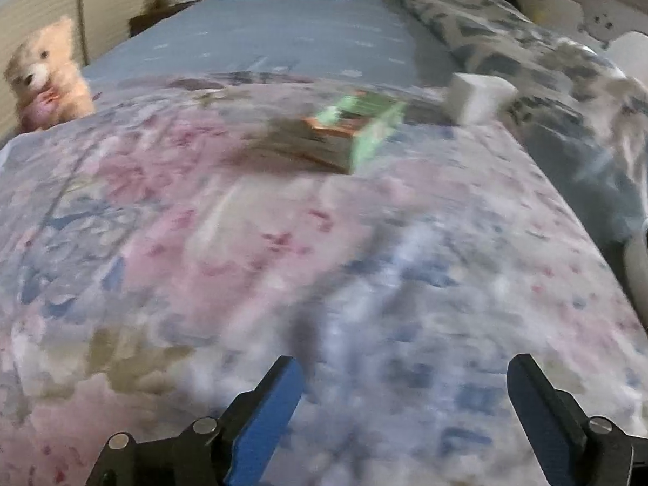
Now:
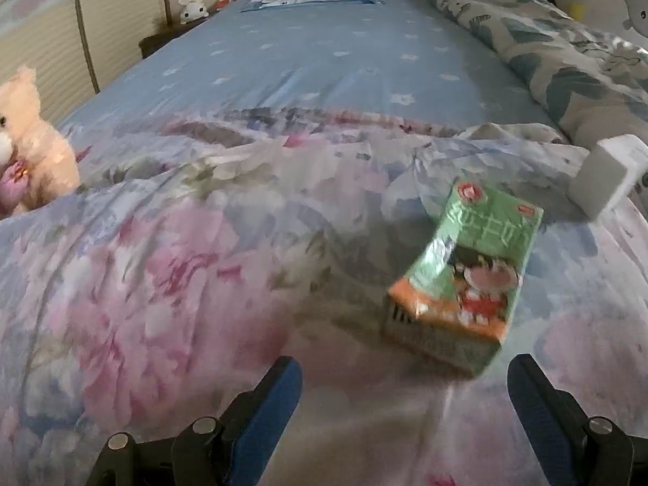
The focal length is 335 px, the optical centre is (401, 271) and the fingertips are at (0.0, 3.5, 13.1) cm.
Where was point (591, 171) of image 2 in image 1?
[453, 93]
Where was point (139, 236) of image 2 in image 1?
[159, 124]
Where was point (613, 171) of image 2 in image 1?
[464, 90]
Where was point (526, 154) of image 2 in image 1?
[420, 93]
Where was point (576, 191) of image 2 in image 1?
[447, 109]
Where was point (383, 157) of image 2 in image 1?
[321, 89]
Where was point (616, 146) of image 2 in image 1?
[472, 77]
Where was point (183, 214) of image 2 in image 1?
[192, 112]
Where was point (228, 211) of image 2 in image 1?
[221, 111]
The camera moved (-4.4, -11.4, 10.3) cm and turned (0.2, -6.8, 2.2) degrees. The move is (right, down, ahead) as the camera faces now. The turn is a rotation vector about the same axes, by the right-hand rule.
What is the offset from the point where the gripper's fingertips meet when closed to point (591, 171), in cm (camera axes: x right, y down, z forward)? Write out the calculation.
Match in image 1: (453, 93)
Lens distortion: too large to triangulate
Depth ≈ 18.3 cm
Right of the camera ≈ 12.2 cm
Down from the camera ≈ -6.4 cm
Offset = (right, down, depth) − fingertips = (12.2, -6.4, 18.3) − (0.0, 3.5, 13.1) = (12.2, -9.9, 5.2) cm
Between the fingers? no
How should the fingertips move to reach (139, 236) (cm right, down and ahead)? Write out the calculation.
Match in image 1: (159, 124)
Lens distortion: too large to triangulate
Depth ≈ 16.6 cm
Right of the camera ≈ -17.0 cm
Down from the camera ≈ -2.3 cm
Offset = (right, down, depth) − fingertips = (-17.0, -2.3, 16.6) − (0.0, 3.5, 13.1) = (-17.0, -5.8, 3.5) cm
Between the fingers? no
